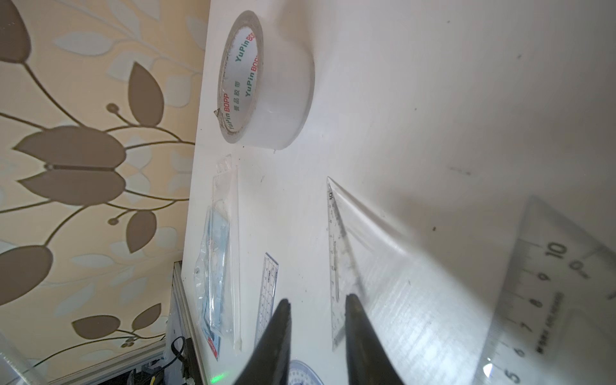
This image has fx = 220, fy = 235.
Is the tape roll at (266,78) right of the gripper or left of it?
Left, no doubt.
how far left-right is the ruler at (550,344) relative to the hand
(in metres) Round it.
My estimate is 0.08 m right.
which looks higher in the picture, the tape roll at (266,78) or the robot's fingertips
In the picture, the tape roll at (266,78) appears higher than the robot's fingertips.
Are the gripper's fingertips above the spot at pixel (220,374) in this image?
Yes.
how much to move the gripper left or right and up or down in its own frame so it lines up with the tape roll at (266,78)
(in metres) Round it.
It's 0.03 m left and 0.09 m up in the gripper's frame.
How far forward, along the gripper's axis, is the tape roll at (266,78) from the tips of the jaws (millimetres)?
99 mm.
